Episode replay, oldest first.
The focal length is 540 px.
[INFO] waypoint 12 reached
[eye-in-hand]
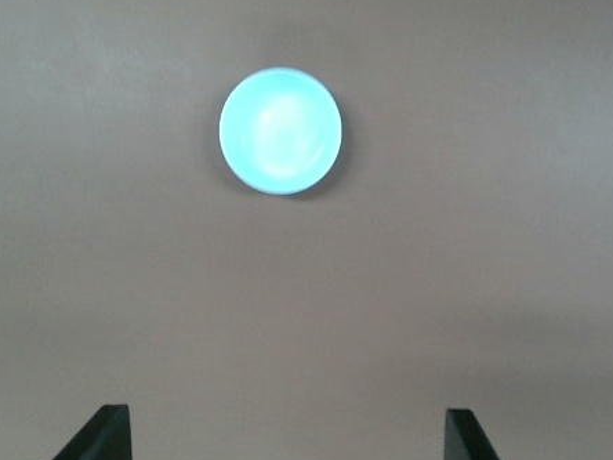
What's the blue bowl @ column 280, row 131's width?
12.3 cm

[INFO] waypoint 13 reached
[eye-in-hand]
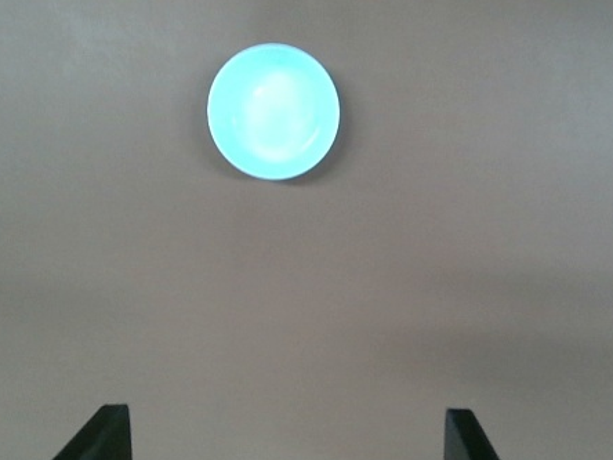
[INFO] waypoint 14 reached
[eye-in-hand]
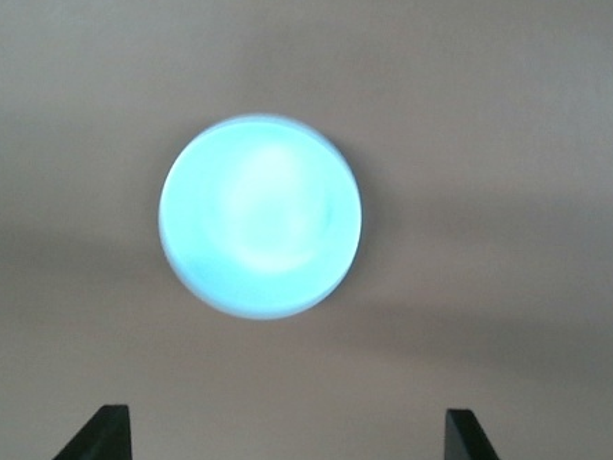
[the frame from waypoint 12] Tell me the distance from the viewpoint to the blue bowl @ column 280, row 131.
54.9 cm

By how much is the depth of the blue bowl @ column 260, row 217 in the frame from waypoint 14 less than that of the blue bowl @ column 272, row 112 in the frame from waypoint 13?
16.5 cm

